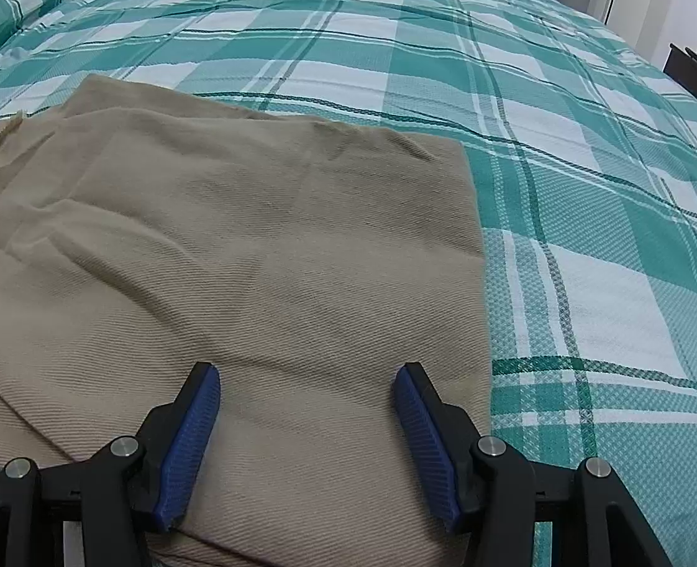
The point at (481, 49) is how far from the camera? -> Estimated at 0.360 meters.
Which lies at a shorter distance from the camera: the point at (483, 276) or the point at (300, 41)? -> Pretty sure it's the point at (483, 276).
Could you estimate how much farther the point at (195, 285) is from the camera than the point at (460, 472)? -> Roughly 0.056 meters.
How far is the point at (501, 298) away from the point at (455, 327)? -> They're about 0.037 meters apart.
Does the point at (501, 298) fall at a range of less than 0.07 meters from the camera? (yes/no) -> No
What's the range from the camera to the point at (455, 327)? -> Maybe 0.129 meters.
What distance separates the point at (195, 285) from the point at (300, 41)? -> Looks like 0.306 meters.
